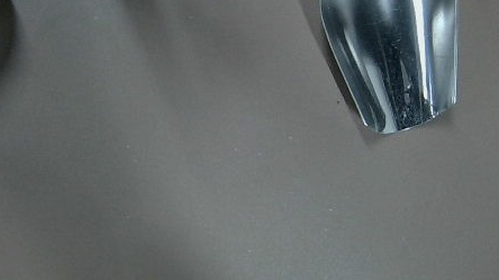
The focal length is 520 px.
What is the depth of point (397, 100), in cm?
38.1
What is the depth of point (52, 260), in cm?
40.1
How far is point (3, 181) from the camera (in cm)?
39.9
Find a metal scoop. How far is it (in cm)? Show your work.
Pixel: (389, 10)
Endpoints: (320, 7), (455, 4)
Apparent span = √((455 - 320)² + (7 - 4)²) = 135 px
Real span ≈ 9.4 cm
Distance = focal length · real span / apparent span = 520 · 9.4 / 135 = 36.2 cm
